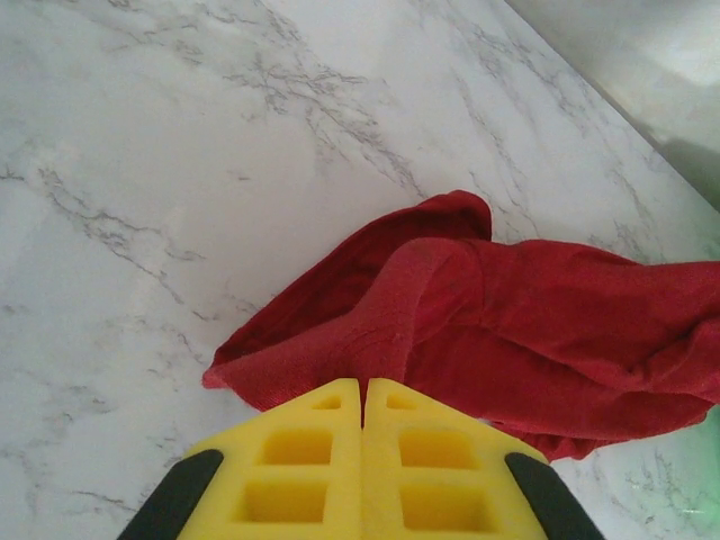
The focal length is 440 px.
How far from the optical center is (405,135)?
0.309m

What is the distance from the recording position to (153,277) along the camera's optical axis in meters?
0.211

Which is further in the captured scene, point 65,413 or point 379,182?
point 379,182

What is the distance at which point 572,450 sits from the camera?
31.9 cm

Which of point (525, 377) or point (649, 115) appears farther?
point (649, 115)

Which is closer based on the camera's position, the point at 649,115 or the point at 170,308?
the point at 170,308

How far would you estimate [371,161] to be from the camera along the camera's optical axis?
0.290m

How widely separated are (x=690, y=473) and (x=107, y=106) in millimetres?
588

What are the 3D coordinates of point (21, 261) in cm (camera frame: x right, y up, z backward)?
(-14.3, 0.3, -18.5)

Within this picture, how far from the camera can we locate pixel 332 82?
0.282 metres

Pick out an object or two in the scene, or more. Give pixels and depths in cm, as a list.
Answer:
- red shirt (540, 315): 30.3 cm

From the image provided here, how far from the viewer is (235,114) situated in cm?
24.5

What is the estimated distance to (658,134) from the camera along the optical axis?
1.642ft

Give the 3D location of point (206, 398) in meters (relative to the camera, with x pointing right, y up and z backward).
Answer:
(-0.075, -0.064, -0.215)

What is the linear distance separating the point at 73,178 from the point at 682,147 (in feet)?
1.976

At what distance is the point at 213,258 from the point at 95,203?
2.32 inches

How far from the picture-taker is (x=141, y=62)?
0.223 meters
